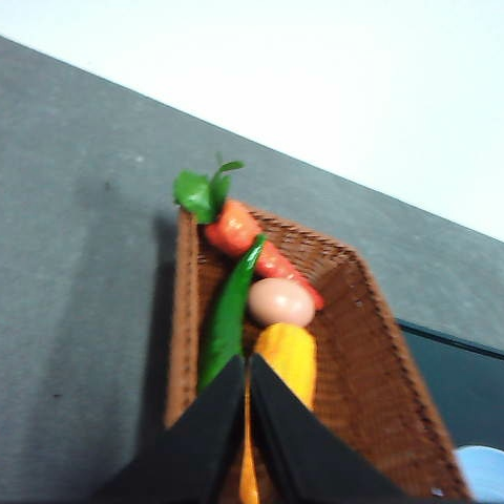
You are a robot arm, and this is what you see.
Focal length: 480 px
Query: Which is nearer the gripper, the green pepper or the pinkish egg?
Result: The green pepper
Query: In tool terms, how much left/right and up/down until the tool tip points at the brown wicker basket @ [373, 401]?
Result: 9.6 centimeters to the right; 16.7 centimeters down
Query: How far does the arm still need to advance before the fingertips are even with the brown wicker basket?
Result: Around 20.1 centimeters
